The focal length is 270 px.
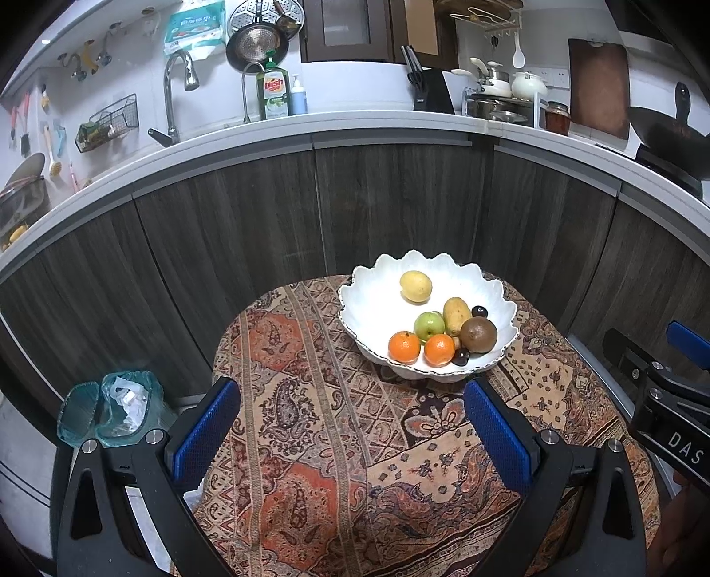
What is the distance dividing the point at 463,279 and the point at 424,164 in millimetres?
293

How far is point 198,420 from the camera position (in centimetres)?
7.4

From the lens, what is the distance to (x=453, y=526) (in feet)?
0.653

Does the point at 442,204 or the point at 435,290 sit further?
the point at 442,204

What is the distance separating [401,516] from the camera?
0.220 m

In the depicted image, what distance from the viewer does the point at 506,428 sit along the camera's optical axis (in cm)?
7.1

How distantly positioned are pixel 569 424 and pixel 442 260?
37.1 cm

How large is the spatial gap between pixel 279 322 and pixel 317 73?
36.94 inches

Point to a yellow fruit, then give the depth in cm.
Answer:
[416, 286], 46.5 cm

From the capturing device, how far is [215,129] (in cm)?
77.2

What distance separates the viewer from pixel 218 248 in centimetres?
54.1

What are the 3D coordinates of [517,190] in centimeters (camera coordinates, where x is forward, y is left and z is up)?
(51.4, -38.6, 25.9)

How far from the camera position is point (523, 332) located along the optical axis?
1.348ft

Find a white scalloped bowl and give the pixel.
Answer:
[373, 310]

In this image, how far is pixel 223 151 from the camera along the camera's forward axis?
1.390 ft

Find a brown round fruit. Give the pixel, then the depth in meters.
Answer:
(478,334), 0.351 meters

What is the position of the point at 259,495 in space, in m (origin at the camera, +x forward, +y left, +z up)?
(0.240, 0.105, -0.220)

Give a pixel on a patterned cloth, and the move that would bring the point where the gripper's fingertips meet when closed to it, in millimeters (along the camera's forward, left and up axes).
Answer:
[328,444], offset (168, 28, -137)

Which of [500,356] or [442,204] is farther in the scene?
[442,204]

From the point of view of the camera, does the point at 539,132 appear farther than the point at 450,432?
Yes

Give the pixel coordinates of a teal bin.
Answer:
(119, 408)

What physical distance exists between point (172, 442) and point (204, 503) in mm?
283
